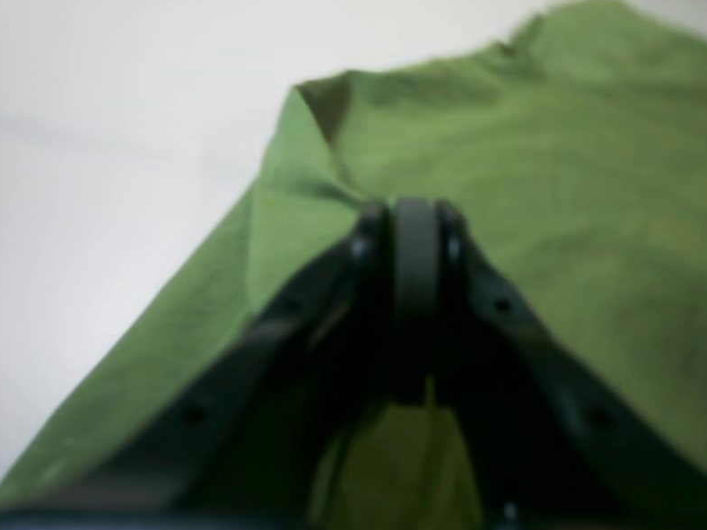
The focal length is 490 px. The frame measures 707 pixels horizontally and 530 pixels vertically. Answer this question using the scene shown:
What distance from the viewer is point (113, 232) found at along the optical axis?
266 millimetres

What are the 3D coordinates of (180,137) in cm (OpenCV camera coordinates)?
(-10.3, -7.7, 30.6)

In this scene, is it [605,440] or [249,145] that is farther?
[249,145]

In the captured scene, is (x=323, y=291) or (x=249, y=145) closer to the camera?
(x=323, y=291)

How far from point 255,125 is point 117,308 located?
0.138 metres

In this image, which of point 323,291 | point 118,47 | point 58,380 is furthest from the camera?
point 118,47

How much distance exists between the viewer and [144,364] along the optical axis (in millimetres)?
221

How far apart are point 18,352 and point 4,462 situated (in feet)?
0.157

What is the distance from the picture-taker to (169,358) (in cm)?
22.2

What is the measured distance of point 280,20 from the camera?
374mm

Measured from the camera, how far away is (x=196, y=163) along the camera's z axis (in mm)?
294

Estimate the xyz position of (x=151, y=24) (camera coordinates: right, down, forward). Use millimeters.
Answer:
(-147, -177, 372)

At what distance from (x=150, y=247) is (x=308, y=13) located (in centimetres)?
23.0

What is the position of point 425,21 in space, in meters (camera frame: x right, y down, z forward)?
(0.056, -0.188, 0.371)

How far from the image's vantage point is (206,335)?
0.226 metres

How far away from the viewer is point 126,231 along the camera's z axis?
10.47 inches

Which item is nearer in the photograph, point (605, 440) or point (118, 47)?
point (605, 440)

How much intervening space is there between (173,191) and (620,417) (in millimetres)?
265

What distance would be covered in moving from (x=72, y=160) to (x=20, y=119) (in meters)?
0.057

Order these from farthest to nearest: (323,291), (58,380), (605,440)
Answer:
(58,380) > (323,291) > (605,440)

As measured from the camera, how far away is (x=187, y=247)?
0.258m

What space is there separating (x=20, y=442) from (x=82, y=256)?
0.298 ft

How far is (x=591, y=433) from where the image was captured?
5.9cm
